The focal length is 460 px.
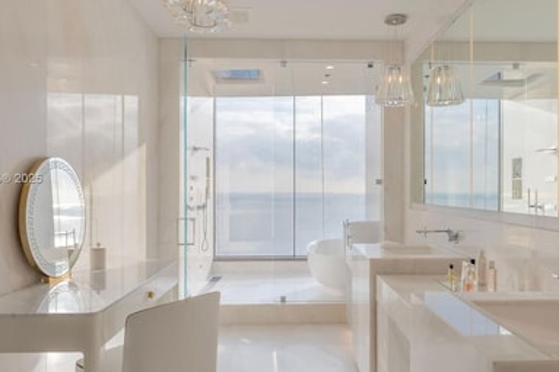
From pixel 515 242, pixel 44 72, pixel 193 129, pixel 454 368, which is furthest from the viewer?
pixel 193 129

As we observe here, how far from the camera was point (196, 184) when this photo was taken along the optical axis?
176 inches

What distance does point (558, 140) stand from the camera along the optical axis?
1.65 m

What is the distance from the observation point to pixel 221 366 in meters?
3.25

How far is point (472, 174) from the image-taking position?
2513 millimetres

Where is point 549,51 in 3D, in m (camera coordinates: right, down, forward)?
(1.05, -0.52, 1.66)

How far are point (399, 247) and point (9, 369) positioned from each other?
230 cm

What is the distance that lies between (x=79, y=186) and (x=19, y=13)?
0.94 meters

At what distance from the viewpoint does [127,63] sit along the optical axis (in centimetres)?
353

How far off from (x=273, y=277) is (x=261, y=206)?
73cm

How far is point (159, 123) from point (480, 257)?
3.18 meters

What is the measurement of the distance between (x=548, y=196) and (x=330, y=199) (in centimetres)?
296

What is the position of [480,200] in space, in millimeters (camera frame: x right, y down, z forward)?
(1102, 80, 2390)

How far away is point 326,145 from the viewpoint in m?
4.49

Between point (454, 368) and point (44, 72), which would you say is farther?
point (44, 72)

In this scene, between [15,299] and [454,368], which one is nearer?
[454,368]

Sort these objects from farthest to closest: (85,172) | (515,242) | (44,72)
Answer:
(85,172), (44,72), (515,242)

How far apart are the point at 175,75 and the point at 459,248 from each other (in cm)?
296

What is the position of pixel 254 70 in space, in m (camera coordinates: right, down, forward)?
(-0.22, -1.10, 4.35)

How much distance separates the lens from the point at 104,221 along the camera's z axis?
123 inches

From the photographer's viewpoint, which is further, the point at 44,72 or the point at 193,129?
the point at 193,129

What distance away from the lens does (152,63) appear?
4143 millimetres

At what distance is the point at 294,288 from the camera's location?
447cm
